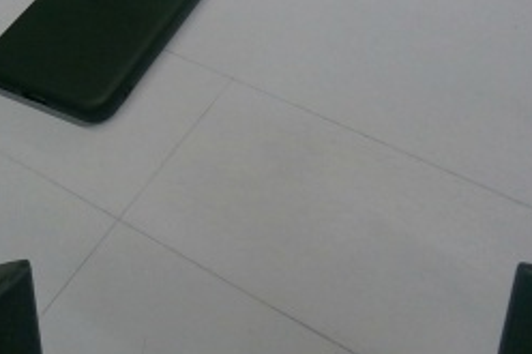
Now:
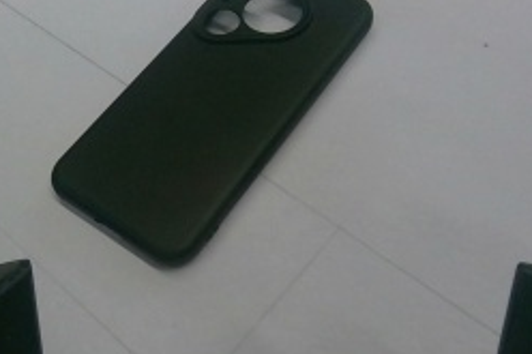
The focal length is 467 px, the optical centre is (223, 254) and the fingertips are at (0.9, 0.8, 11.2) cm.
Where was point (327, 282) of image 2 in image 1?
[226, 117]
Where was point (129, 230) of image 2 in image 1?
[54, 95]
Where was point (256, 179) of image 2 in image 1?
[161, 52]
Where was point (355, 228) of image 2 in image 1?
[245, 77]
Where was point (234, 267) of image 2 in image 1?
[148, 116]
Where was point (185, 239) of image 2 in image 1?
[103, 94]
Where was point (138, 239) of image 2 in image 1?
[62, 100]
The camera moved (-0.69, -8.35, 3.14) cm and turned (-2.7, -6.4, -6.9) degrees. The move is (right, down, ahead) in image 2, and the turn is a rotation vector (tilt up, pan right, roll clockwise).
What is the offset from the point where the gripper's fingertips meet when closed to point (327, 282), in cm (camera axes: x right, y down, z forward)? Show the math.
Same point in image 1: (226, 117)
Lens distortion: small
Without the rotation = (226, 117) rotated by (2.7, 6.4, 6.9) degrees = (297, 96)
Parallax in y = 96 - 282 = -186 px
Pixels from centre = 96 - 254 = -158 px
Depth = (focal length * move down - pixels from centre * move ahead) / parallax = (467 * (-8.35) - (-158) * 3.14) / (-186) = (-3899.45 - (-496.12)) / (-186) = -3403.33 / (-186) = 18.3 cm
Right of the camera = (x - centre x) * depth / focal length = (327 - 223) * 18.3 / 467 = 4.1 cm
Down from the camera = (y - centre y) * depth / focal length = (282 - 254) * 18.3 / 467 = 1.1 cm
From the fingertips = (right, down, depth) - fingertips = (4.1, 1.1, 18.3) - (0.9, 0.8, 11.2) = (3.2, 0.3, 7.1) cm
Is that point where the fingertips would close? no
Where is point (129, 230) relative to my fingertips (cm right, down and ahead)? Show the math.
Same point in image 1: (54, 95)
Lens distortion: small
Without the rotation = (54, 95) rotated by (2.7, 6.4, 6.9) degrees = (129, 60)
Parallax in y = 60 - 230 = -170 px
Pixels from centre = 60 - 254 = -194 px
Depth = (focal length * move down - pixels from centre * move ahead) / parallax = (467 * (-8.35) - (-194) * 3.14) / (-170) = (-3899.45 - (-609.16)) / (-170) = -3290.29 / (-170) = 19.4 cm
Right of the camera = (x - centre x) * depth / focal length = (129 - 223) * 19.4 / 467 = -3.9 cm
Down from the camera = (y - centre y) * depth / focal length = (230 - 254) * 19.4 / 467 = -1.0 cm
From the fingertips = (right, down, depth) - fingertips = (-3.9, -1.0, 19.4) - (0.9, 0.8, 11.2) = (-4.8, -1.8, 8.2) cm
Is that point where the fingertips would close? no
